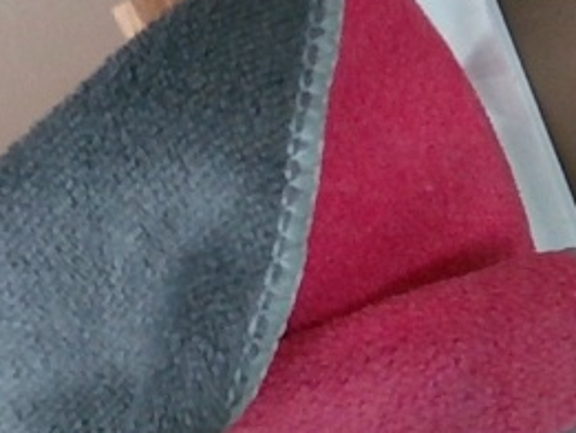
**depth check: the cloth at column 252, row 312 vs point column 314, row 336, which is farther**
point column 314, row 336

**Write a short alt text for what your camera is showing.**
Close-up of a grey fuzzy cloth with a stitched edge beside folded pinkish-red fabric.

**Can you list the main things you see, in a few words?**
Two fuzzy cloths, a whitish strip, a bit of something wood-coloured

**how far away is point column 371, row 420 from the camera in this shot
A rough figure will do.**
155 mm

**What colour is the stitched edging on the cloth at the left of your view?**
The stitched edging is light grey.

